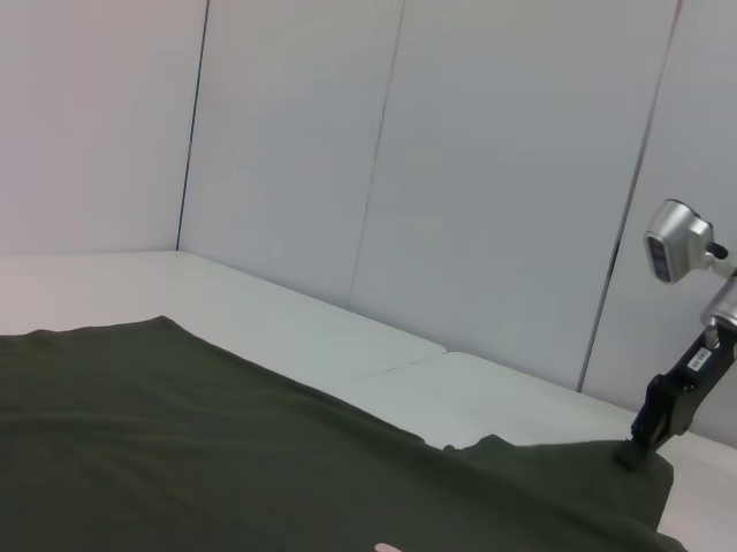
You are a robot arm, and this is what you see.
Out of the surface at [358, 383] and the surface at [161, 114], closest to the camera is the surface at [358, 383].
Depth-wise, of the surface at [529, 474] and the surface at [156, 284], the nearer is the surface at [529, 474].
The camera is separated from the surface at [632, 390] by 88.0 cm.
